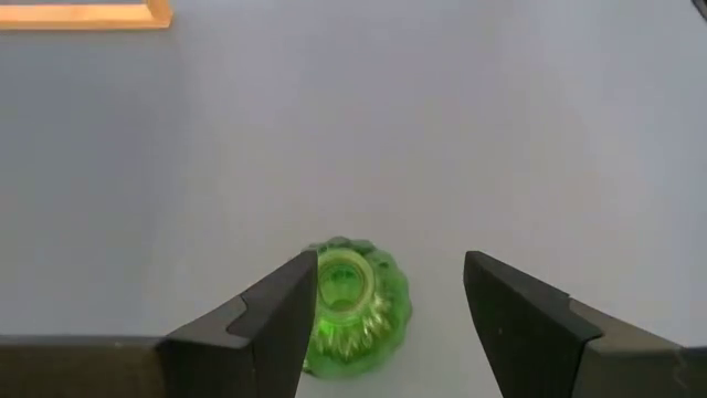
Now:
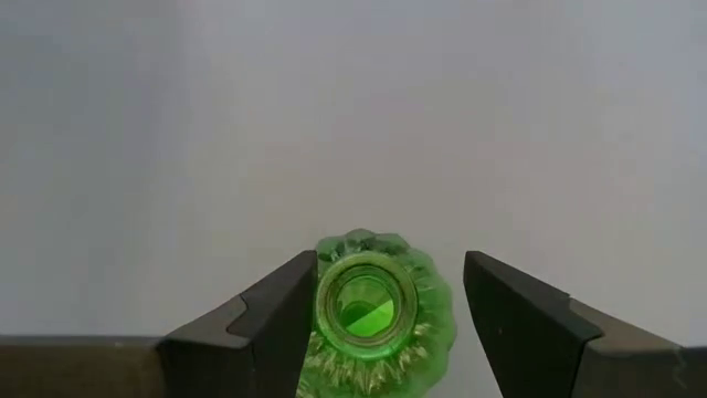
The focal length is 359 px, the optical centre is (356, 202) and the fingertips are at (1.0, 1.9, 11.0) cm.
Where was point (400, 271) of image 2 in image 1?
[367, 266]
